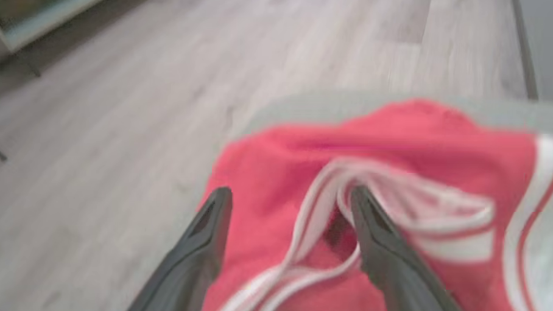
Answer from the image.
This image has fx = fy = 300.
Input: What's the range from the camera to point (x=435, y=296)? Use cm.
Output: 6.1 cm.
Input: Depth estimate for point (x=273, y=27), please. Use cm.
Output: 110.9 cm.
Input: Would point (x=77, y=213) be farther from the viewpoint than point (x=139, y=98)? Write 1 for yes and 0 for no.
Output: 0
Input: Is distance camera to point (x=150, y=26) smaller than 75 cm? Write 1 for yes and 0 for no.
Output: 0
Input: In this picture, how far from the camera is point (x=219, y=102)? Use cm.
Output: 88.7 cm.
Input: Checking: how far is point (x=28, y=205) from my camera right now? Use cm.
Output: 76.4 cm.
